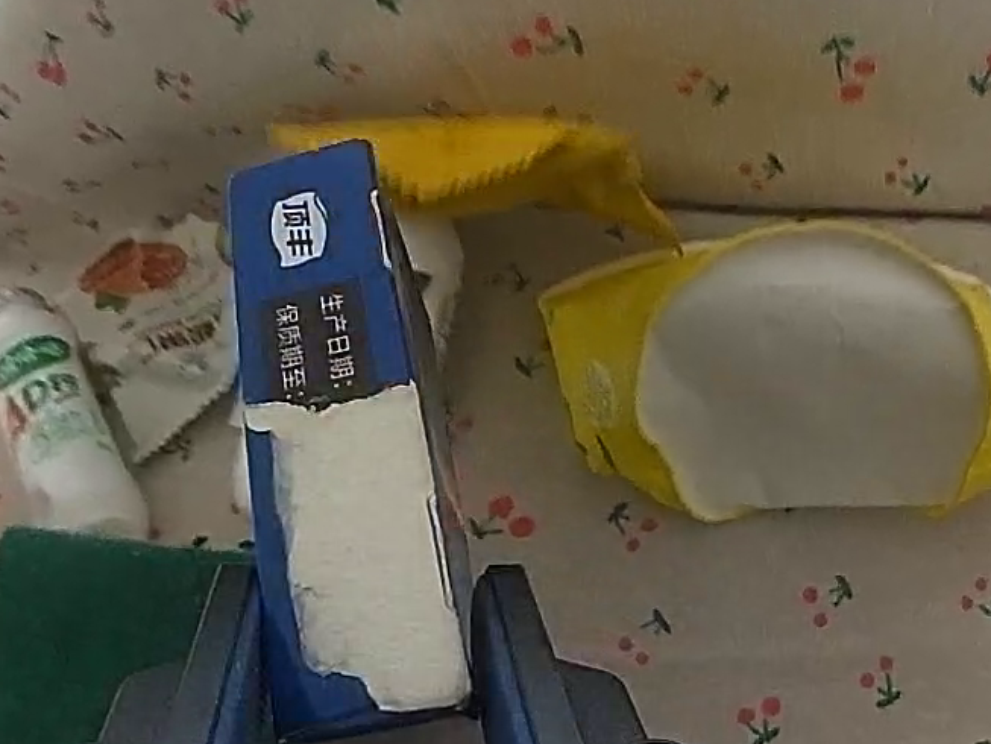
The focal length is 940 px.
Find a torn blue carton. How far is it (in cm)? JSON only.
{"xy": [330, 305], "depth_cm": 12.9}
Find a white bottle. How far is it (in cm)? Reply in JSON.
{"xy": [34, 374], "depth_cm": 29.6}
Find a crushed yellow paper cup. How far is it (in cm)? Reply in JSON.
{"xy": [792, 360], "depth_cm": 18.0}
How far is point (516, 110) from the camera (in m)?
0.244
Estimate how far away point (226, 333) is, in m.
0.310
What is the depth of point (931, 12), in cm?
18.6
